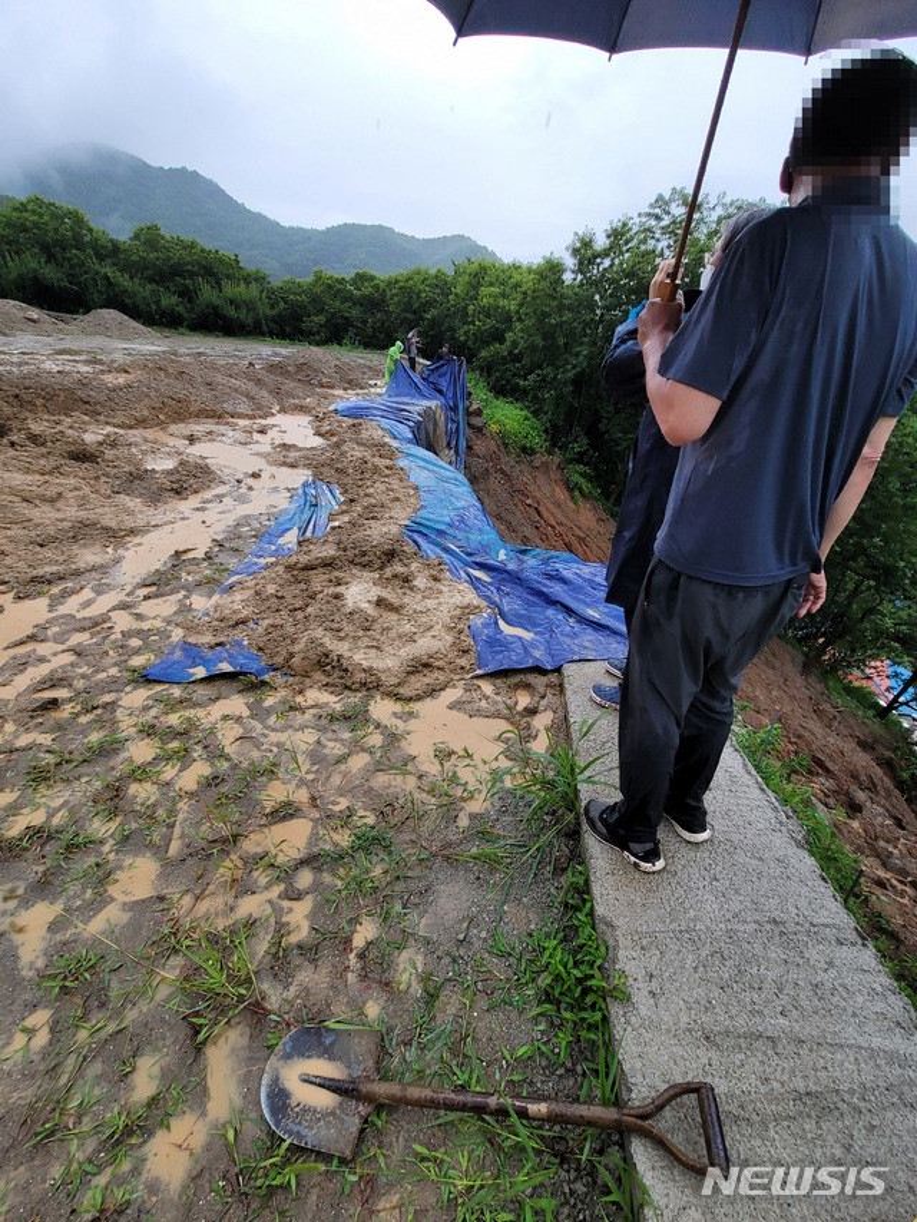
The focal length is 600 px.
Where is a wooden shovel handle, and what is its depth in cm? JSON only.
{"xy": [553, 1112], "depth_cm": 117.2}
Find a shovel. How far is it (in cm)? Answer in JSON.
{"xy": [351, 1088], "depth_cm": 121.5}
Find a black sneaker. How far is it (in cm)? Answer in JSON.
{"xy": [619, 838], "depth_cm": 154.7}
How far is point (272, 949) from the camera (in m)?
1.486
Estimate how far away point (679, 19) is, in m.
1.819
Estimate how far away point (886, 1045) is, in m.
1.265
